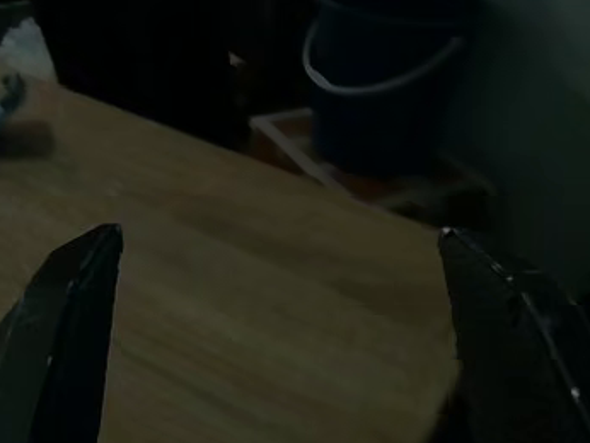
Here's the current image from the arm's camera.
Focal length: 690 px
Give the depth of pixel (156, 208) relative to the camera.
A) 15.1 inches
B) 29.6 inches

A) 15.1 inches

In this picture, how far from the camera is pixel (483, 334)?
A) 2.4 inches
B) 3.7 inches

B) 3.7 inches

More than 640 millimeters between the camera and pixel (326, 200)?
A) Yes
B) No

B) No

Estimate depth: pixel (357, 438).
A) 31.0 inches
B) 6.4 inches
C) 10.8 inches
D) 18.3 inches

C) 10.8 inches

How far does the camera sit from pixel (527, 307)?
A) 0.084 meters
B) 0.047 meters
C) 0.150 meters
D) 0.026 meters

A) 0.084 meters

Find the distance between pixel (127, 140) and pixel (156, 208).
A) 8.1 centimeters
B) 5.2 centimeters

A) 8.1 centimeters

